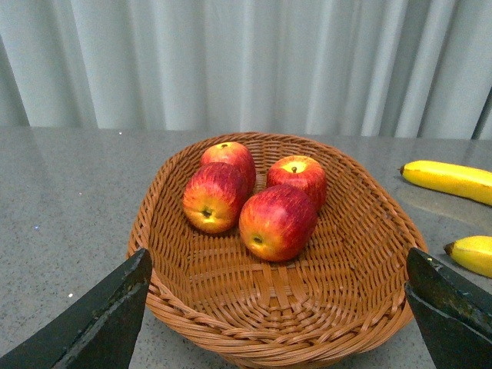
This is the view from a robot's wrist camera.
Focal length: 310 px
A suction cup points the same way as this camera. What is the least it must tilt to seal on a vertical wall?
29°.

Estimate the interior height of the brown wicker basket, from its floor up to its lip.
58 millimetres.

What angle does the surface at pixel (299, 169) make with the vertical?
82°.

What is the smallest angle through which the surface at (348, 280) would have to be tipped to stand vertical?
88°.

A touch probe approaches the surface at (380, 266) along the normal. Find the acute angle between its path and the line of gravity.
59°.

